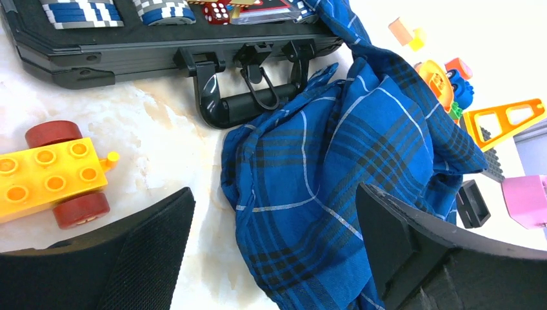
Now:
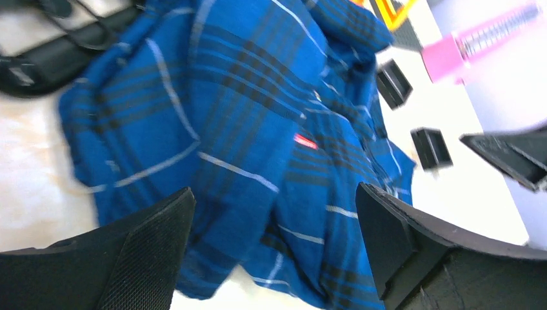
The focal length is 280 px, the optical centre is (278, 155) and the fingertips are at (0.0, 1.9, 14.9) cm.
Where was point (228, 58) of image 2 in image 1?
[365, 145]
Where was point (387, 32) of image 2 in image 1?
[482, 157]
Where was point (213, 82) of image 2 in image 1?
[350, 159]
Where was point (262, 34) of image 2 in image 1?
[393, 135]
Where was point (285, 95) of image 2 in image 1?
[401, 186]
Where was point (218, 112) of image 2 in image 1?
[350, 182]
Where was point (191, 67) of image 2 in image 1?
[334, 142]
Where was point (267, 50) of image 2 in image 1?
[395, 147]
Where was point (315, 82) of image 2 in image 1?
[424, 182]
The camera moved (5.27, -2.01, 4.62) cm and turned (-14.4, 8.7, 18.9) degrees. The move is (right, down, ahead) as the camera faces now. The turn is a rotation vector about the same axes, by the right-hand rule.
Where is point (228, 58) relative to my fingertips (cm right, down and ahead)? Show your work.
In image 1: (365, 145)
Lens distortion: small
With the camera's turn undone = (365, 145) rotated by (14.4, -8.7, -18.9) degrees = (304, 53)
Shift in x = 304 - 228 = 76 px
Pixels from centre = 304 - 278 = 26 px
Depth = (focal length * move right - pixels from centre * move ahead) / shift = (280 * 5.27 - 26 * 4.62) / 76 = (1475.6 - 120.12) / 76 = 1355.48 / 76 = 17.8 cm
Right of the camera = (x - centre x) * depth / focal length = (228 - 278) * 17.8 / 280 = -3.2 cm
Down from the camera = (y - centre y) * depth / focal length = (58 - 155) * 17.8 / 280 = -6.2 cm
Offset = (right, down, depth) - fingertips = (-3.2, -6.2, 17.8) - (0.0, 1.9, 14.9) = (-3.2, -8.1, 2.9) cm
Is that point where the fingertips would close? no
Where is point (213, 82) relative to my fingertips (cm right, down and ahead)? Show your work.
In image 1: (350, 159)
Lens distortion: small
With the camera's turn undone = (350, 159) rotated by (14.4, -8.7, -18.9) degrees = (294, 72)
Shift in x = 294 - 213 = 81 px
Pixels from centre = 294 - 278 = 16 px
Depth = (focal length * move right - pixels from centre * move ahead) / shift = (280 * 5.27 - 16 * 4.62) / 81 = (1475.6 - 73.92) / 81 = 1401.68 / 81 = 17.3 cm
Right of the camera = (x - centre x) * depth / focal length = (213 - 278) * 17.3 / 280 = -4.0 cm
Down from the camera = (y - centre y) * depth / focal length = (82 - 155) * 17.3 / 280 = -4.5 cm
Offset = (right, down, depth) - fingertips = (-4.0, -4.5, 17.3) - (0.0, 1.9, 14.9) = (-4.0, -6.4, 2.4) cm
Is that point where the fingertips would close? no
